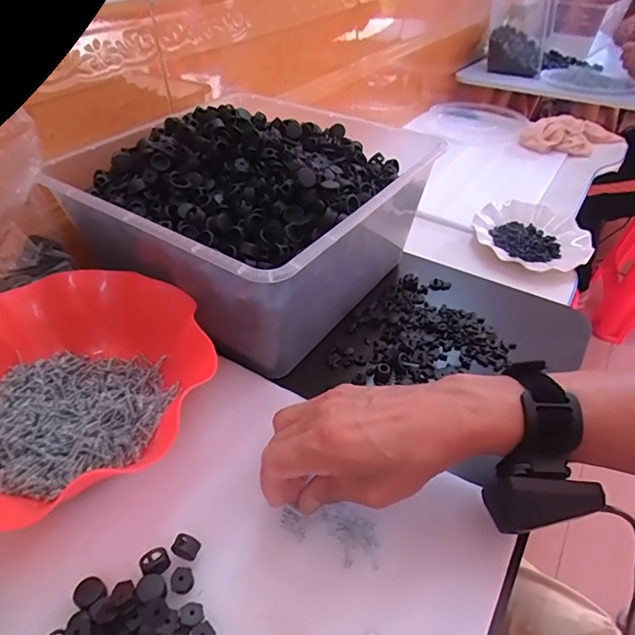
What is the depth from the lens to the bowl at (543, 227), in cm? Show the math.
Opposite edges: (474, 216), (591, 256)
Real span across the line of sight ≈ 20.4 cm
Span in the image = √((591 − 474)² + (256 − 216)²) = 124 px
Focal length ≈ 470 px
Depth = focal length × real span ÷ span in the image = 470 × 20.4 ÷ 124 = 77.3 cm
